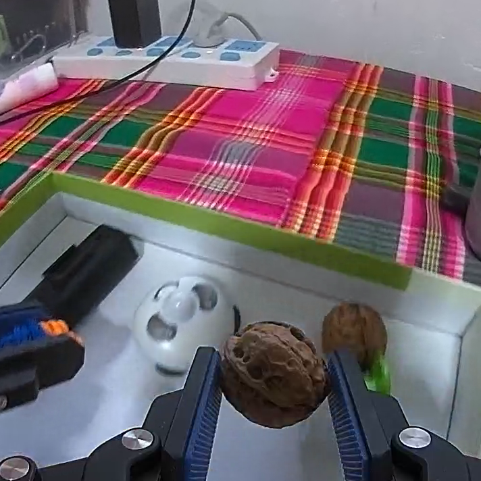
Which direction, left or right, in the image should the white round gadget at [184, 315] be carried to place it onto the walnut-like ball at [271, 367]?
right
After the wrist spins the camera half a turn around its viewing axis, where would the walnut-like ball be relative to the white round gadget: right or left?
left
Which way, left or right, should the robot turn its wrist to bring the plaid cloth at [346, 154] to the middle of the picture?
right
